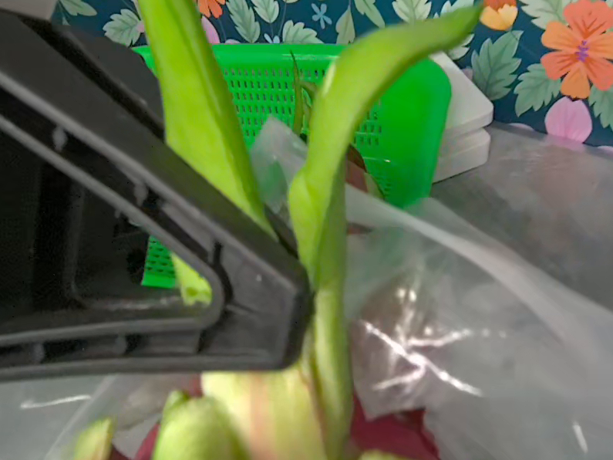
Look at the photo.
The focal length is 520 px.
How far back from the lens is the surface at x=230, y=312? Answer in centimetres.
Estimated at 8.6cm.
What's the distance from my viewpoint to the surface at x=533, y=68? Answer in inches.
I'd estimate 18.9in.
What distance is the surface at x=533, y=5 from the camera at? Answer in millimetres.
The surface at x=533, y=5 sits about 446mm away.
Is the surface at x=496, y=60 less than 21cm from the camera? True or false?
False.
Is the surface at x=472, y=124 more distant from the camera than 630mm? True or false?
False.
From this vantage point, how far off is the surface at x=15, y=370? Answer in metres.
It's roughly 0.096m from the lens.
